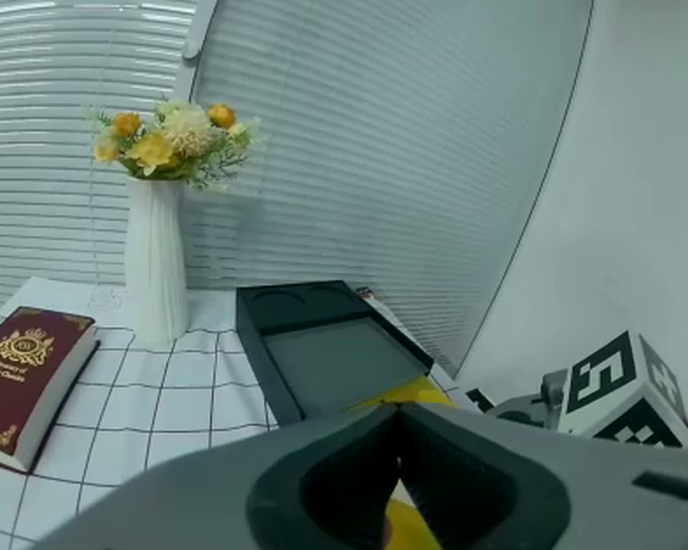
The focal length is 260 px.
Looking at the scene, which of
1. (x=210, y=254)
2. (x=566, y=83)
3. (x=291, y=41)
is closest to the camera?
(x=291, y=41)

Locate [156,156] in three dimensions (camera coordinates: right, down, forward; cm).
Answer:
(-22.6, -13.7, 27.6)

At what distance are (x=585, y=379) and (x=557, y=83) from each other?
3.498 ft

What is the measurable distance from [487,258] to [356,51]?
771mm

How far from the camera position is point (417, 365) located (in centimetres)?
35.8

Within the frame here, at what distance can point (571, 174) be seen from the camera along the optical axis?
0.699 meters

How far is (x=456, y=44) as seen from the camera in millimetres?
489

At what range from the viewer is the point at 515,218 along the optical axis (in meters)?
0.831

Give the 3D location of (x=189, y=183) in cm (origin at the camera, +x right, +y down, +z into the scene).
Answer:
(-21.0, -12.1, 33.2)

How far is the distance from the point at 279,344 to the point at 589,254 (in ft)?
3.195

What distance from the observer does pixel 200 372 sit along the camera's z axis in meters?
0.349

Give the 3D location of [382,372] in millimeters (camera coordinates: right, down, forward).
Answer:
(49, 130, 338)

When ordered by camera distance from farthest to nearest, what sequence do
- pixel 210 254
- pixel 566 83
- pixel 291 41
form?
pixel 566 83, pixel 210 254, pixel 291 41

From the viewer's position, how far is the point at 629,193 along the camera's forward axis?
0.527m

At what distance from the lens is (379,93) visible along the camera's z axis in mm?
508

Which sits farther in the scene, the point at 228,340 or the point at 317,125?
the point at 317,125

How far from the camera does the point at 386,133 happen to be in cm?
55.5

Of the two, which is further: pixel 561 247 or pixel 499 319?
pixel 499 319

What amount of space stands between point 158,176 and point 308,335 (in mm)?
287

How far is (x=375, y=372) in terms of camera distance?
33.6 centimetres

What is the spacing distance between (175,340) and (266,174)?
34.7 centimetres

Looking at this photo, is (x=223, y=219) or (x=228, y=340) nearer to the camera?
(x=228, y=340)

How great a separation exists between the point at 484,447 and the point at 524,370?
1.104 meters
